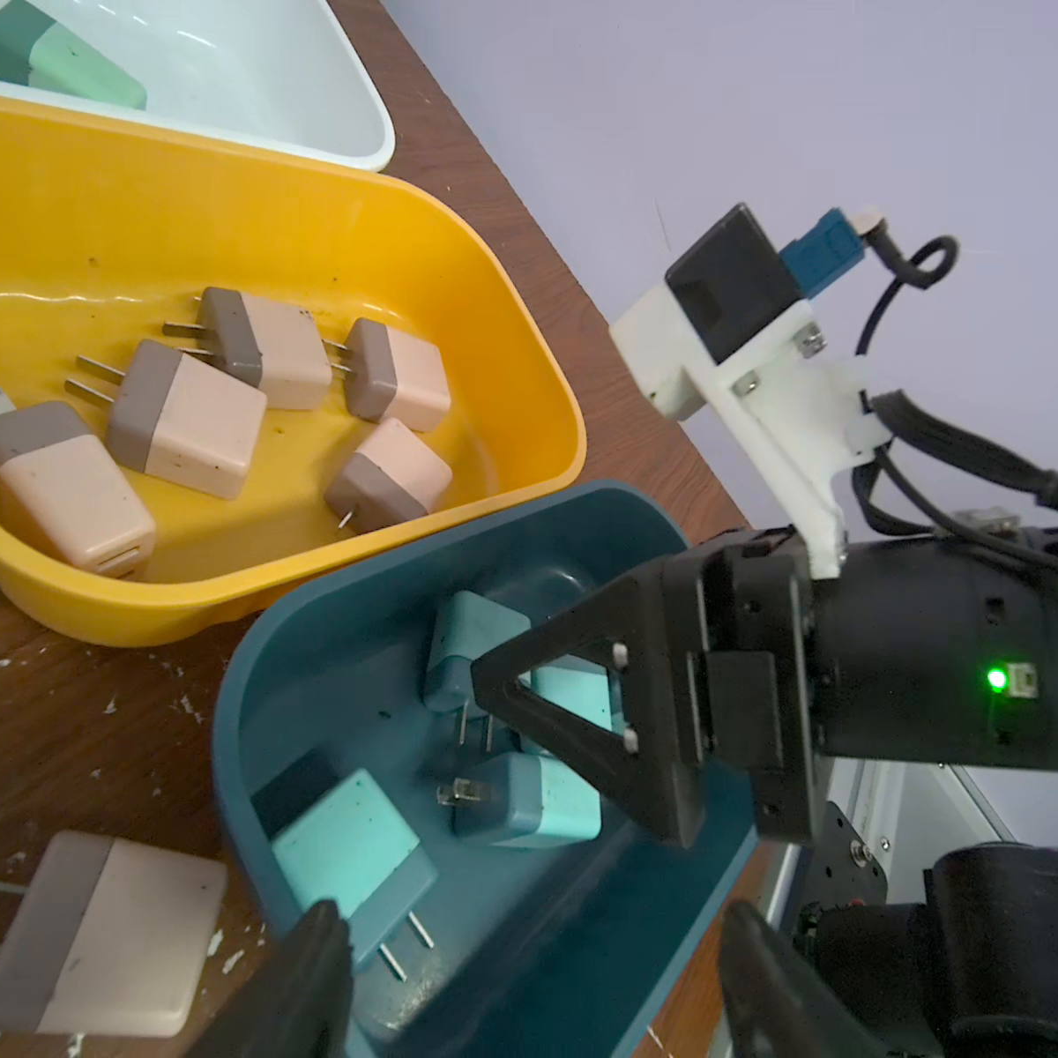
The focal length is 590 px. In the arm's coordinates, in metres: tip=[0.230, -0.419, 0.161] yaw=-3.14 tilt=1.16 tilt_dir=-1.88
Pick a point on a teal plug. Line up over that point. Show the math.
Teal plug: at (40, 56)
Where the gripper would land: (274, 956)
Offset right in the picture ~ -0.162 m
Offset up in the picture ~ 0.264 m
Picture right, in the arm's axes = (cos(yaw), sin(yaw)) = (cos(-3.14), sin(-3.14)) = (-1.000, -0.002)
Picture up, in the arm's axes = (-sin(yaw), cos(yaw)) = (0.002, -1.000)
Move = offset right * picture right + offset up * picture up = -0.162 * (-1.000, -0.002) + 0.264 * (0.002, -1.000) = (0.163, -0.264) m
New position = tip + move = (0.230, -0.419) + (0.163, -0.264) = (0.393, -0.683) m
Distance to move = sqrt(0.163**2 + (-0.264)**2) = 0.310 m
Already lined up (within 0.02 m)? 0.310 >= 0.02, so no
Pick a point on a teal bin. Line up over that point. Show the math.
Teal bin: at (568, 931)
Where the gripper would land: (274, 956)
Offset right in the picture ~ 0.109 m
Offset up in the picture ~ 0.011 m
Picture right, in the arm's axes = (cos(yaw), sin(yaw)) = (cos(-3.14), sin(-3.14)) = (-1.000, -0.002)
Picture up, in the arm's axes = (-sin(yaw), cos(yaw)) = (0.002, -1.000)
Move = offset right * picture right + offset up * picture up = 0.109 * (-1.000, -0.002) + 0.011 * (0.002, -1.000) = (-0.109, -0.011) m
New position = tip + move = (0.230, -0.419) + (-0.109, -0.011) = (0.121, -0.430) m
Distance to move = sqrt((-0.109)**2 + (-0.011)**2) = 0.110 m
Already lined up (within 0.02 m)? 0.110 >= 0.02, so no
